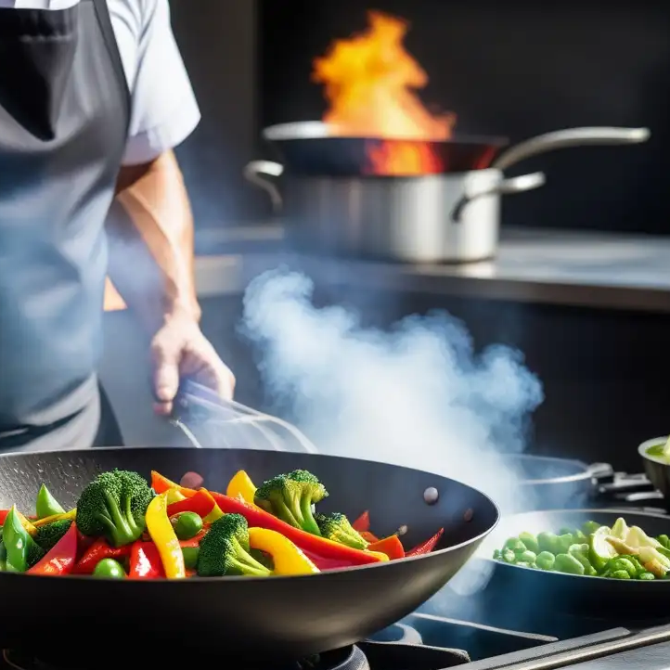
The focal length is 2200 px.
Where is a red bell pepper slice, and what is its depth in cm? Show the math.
Location: (293, 532)
Edges: (212, 494), (375, 562)
Span in pixels = √((375 - 212)² + (562 - 494)²) = 177 px
True span ≈ 10.3 cm
Distance = focal length × true span / span in pixels = 2200 × 10.3 / 177 = 128.0 cm
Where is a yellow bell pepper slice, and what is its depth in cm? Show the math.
Location: (165, 538)
Edges: (153, 499), (177, 578)
Span in pixels = √((177 - 153)² + (578 - 499)²) = 83 px
True span ≈ 4.7 cm
Distance = focal length × true span / span in pixels = 2200 × 4.7 / 83 = 124.6 cm
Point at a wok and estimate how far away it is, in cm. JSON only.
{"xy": [158, 603], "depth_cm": 114.9}
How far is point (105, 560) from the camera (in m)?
1.244
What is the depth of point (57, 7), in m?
1.915
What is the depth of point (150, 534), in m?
1.264
